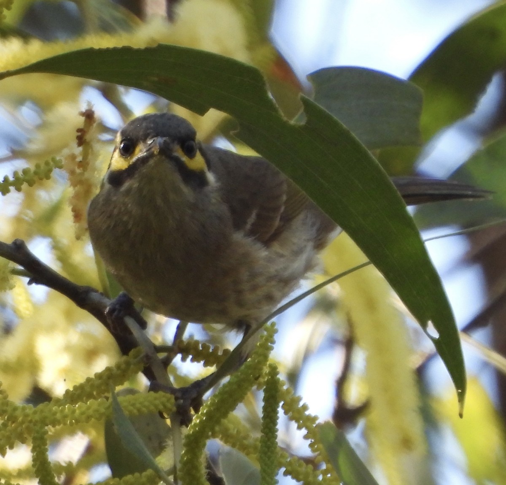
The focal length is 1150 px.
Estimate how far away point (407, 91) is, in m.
0.257
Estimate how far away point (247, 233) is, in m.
0.342
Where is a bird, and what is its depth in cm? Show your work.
Location: (212, 225)
Edges: (87, 215), (479, 197)
Span in pixels = sqrt((479 - 87)**2 + (215 - 197)**2) = 392 px
Physical span ~ 11.0 cm
Depth = focal length * physical span / span in pixels = 1150 * 11.0 / 392 = 32.3 cm
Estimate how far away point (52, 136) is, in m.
0.241
